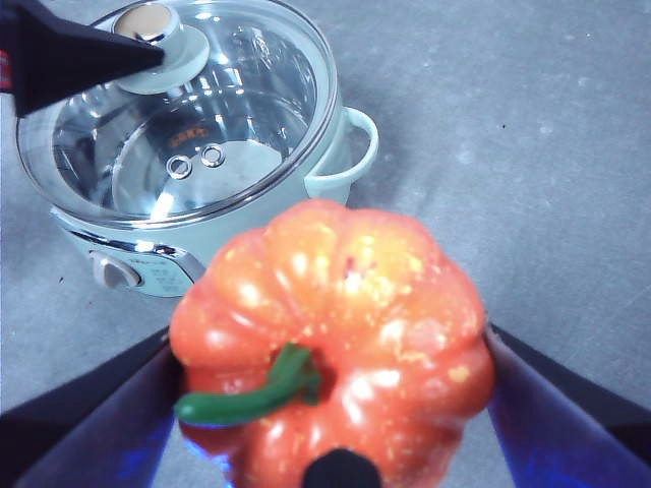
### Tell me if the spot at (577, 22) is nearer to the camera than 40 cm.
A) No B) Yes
A

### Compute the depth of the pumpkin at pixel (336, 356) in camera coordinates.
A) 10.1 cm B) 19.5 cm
A

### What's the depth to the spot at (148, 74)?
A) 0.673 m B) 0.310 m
B

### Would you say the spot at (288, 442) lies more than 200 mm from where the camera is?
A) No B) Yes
A

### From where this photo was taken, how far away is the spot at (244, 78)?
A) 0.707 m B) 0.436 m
B

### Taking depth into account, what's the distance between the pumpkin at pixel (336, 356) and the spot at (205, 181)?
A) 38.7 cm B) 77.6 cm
A

